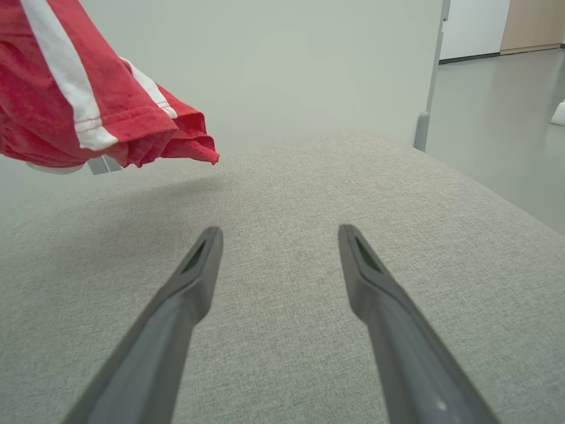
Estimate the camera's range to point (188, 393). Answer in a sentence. The depth of point (188, 393) is 0.178 meters.
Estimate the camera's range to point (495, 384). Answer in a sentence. The depth of point (495, 384) is 0.177 meters.
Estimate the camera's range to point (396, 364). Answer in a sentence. The depth of point (396, 364) is 0.065 meters.
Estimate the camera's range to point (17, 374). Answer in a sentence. The depth of point (17, 374) is 0.185 meters.
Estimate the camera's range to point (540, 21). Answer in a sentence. The depth of point (540, 21) is 2.828 meters.
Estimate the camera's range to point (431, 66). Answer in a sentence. The depth of point (431, 66) is 0.888 meters.
